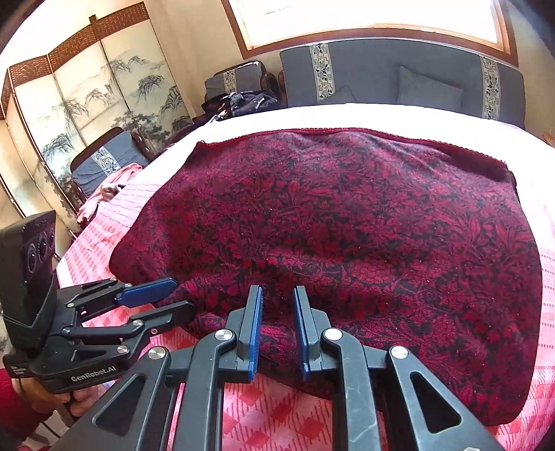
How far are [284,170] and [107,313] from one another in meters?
0.271

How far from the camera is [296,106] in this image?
1.318 m

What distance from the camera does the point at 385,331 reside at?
0.332 feet

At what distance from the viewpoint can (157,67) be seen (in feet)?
4.635

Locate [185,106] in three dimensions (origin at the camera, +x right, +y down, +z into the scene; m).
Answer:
(-0.883, -1.166, 1.795)

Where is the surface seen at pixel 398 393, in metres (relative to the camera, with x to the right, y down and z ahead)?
(0.037, 0.049, 0.044)

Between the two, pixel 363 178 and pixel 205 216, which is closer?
pixel 363 178

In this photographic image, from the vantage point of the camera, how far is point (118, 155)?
3.993 feet

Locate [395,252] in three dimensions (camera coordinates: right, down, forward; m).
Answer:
(0.075, 0.016, 0.125)

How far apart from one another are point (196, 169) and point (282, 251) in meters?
0.193

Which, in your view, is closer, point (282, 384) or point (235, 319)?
point (235, 319)

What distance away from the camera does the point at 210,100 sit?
58.05 inches

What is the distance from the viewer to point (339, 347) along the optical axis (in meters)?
0.067

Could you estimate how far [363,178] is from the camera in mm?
166

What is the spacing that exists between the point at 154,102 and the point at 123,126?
0.358 metres

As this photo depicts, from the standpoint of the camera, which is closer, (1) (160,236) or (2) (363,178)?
(2) (363,178)

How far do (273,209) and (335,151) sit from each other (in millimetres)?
82

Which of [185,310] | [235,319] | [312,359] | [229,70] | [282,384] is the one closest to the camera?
[312,359]

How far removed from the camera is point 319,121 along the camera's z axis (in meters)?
0.444

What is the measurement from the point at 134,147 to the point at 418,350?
178.2 cm

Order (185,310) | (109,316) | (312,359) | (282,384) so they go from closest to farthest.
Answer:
(312,359) → (282,384) → (185,310) → (109,316)

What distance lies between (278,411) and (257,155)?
0.235 meters

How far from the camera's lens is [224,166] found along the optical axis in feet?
0.814
